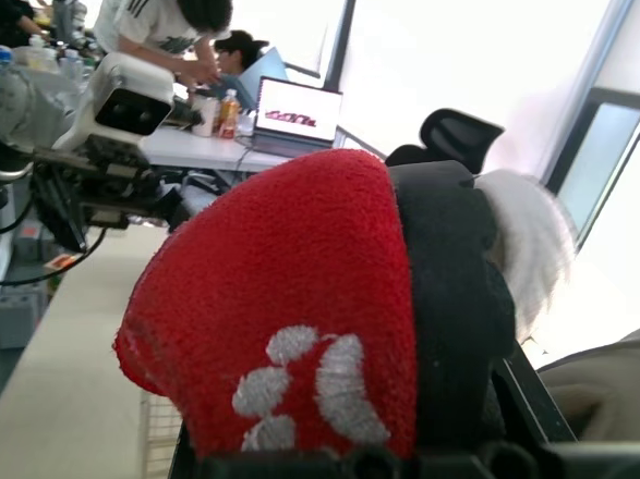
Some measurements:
Figure out whether the spot at (298, 127) or the spot at (382, 354) is nearer the camera. Reply in plain English. In the comparison between the spot at (382, 354) and the spot at (298, 127), the closer to the camera is the spot at (382, 354).
the depth at the spot at (626, 272)? Reply in plain English. Relative to the camera, the spot at (626, 272) sits at a depth of 112.9cm.
What's the camera's distance to the spot at (273, 225)? Reply in plain English. Measured from the camera, the spot at (273, 225) is 8.1cm away.
